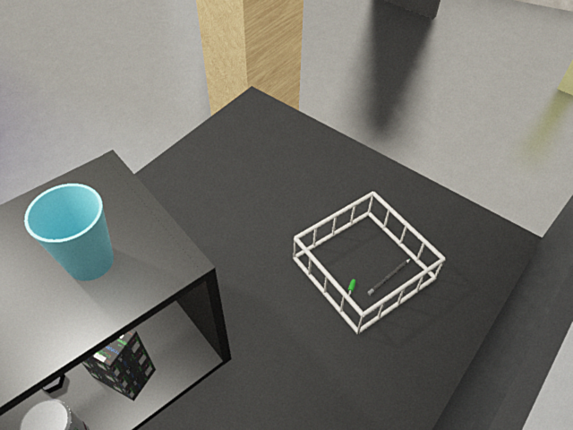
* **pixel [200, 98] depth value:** 259.3 cm
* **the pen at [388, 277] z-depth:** 104.6 cm
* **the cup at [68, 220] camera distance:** 66.6 cm
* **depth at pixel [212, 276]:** 69.9 cm
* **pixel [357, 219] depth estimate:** 113.8 cm
